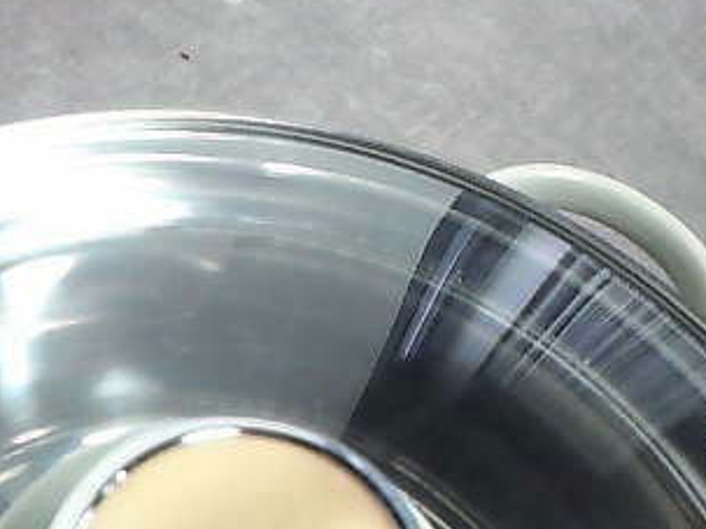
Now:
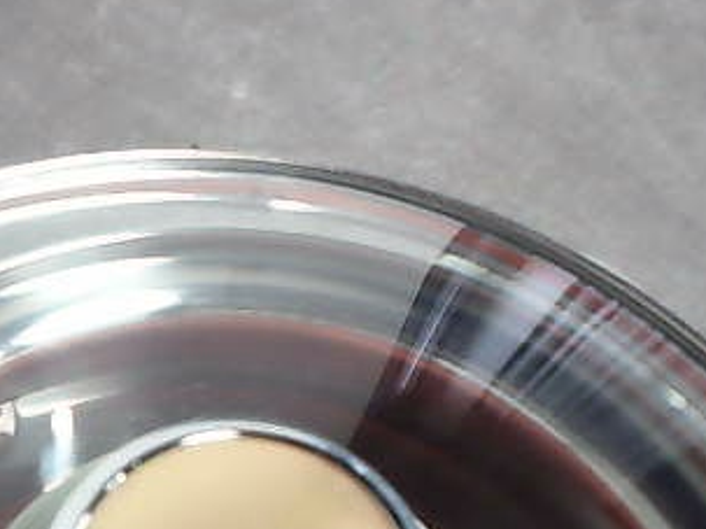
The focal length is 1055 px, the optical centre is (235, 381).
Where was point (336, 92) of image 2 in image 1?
[340, 4]
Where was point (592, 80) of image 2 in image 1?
[615, 8]
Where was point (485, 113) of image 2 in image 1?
[499, 37]
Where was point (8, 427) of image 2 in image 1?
out of view
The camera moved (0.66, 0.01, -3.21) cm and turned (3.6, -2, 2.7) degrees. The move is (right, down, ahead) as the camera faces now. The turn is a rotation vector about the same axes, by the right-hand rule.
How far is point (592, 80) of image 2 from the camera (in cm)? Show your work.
In image 1: (615, 8)
Lens distortion: small
Corrected for the turn = (615, 8) rotated by (-3.6, 2, -2.7) degrees = (632, 59)
Shift in x = 632 - 592 = 40 px
Pixels from centre = 632 - 235 = 397 px
Depth = (focal length · move right - pixels from centre · move ahead) / shift = (1055 · 0.66 - 397 · (-3.21)) / 40 = (696.3 - (-1274.37)) / 40 = 1970.67 / 40 = 49.3 cm
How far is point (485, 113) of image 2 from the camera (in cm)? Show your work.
In image 1: (499, 37)
Lens distortion: small
Corrected for the turn = (499, 37) rotated by (-3.6, 2, -2.7) degrees = (518, 94)
Shift in x = 518 - 485 = 33 px
Pixels from centre = 518 - 235 = 283 px
Depth = (focal length · move right - pixels from centre · move ahead) / shift = (1055 · 0.66 - 283 · (-3.21)) / 33 = (696.3 - (-908.43)) / 33 = 1604.73 / 33 = 48.6 cm
